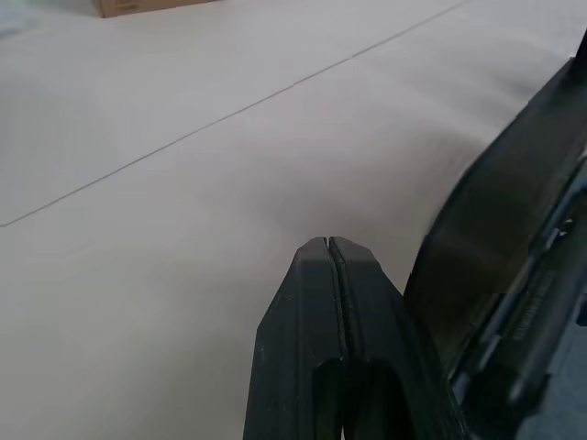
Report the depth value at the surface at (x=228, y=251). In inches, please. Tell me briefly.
From the lens, the surface at (x=228, y=251) is about 6.0 inches away.
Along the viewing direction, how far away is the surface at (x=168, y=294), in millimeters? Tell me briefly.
Seen from the camera, the surface at (x=168, y=294) lies at a depth of 138 millimeters.
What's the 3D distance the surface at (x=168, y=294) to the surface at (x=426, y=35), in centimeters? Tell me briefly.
The 3D distance between the surface at (x=168, y=294) and the surface at (x=426, y=35) comes to 32.3 centimeters.
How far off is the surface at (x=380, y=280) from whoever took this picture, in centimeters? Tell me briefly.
Relative to the camera, the surface at (x=380, y=280) sits at a depth of 7.0 centimeters.
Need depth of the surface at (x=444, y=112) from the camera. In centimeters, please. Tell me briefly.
Along the camera's viewing axis, the surface at (x=444, y=112) is 24.1 centimeters out.
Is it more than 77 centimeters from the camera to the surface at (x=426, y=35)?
No.
